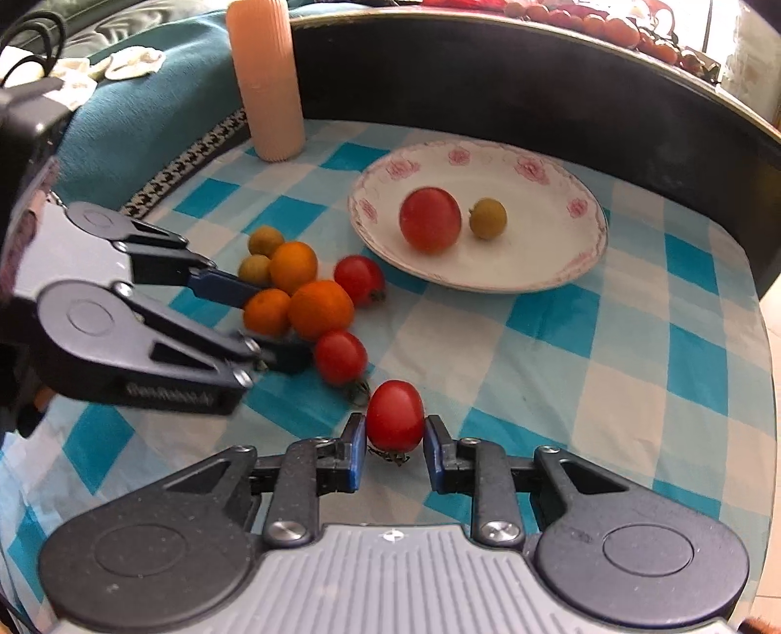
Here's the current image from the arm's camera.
Would a gripper entering from the left border of the photo reach the blue-checked cloth at (638, 366) sooner than one entering from the right border?
(A) yes
(B) no
B
Looking at a transparency of this image from its reverse side, is the plate at (554, 238) to the left or right?
(A) left
(B) right
A
